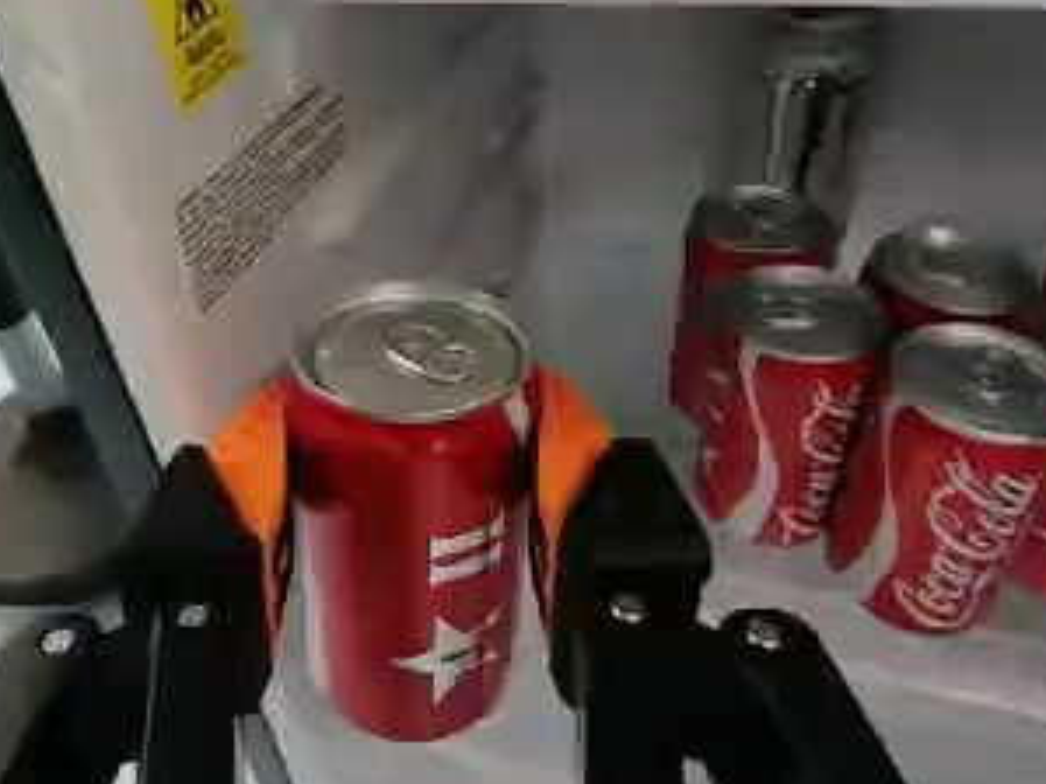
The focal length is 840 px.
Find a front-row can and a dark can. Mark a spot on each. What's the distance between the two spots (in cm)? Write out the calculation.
Front-row can: at (967, 449), depth ≈ 24.9 cm
Dark can: at (802, 327), depth ≈ 29.0 cm
Gap in the image plane ≈ 4.5 cm
Depth gap = 29.0 − 24.9 = 4.1 cm
Straight-line distance = √(gap in the image plane² + depth gap²) = √(4.5² + 4.1²) = 6.1 cm
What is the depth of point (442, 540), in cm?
15.6
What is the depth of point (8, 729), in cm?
10.8
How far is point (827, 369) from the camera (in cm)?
27.8
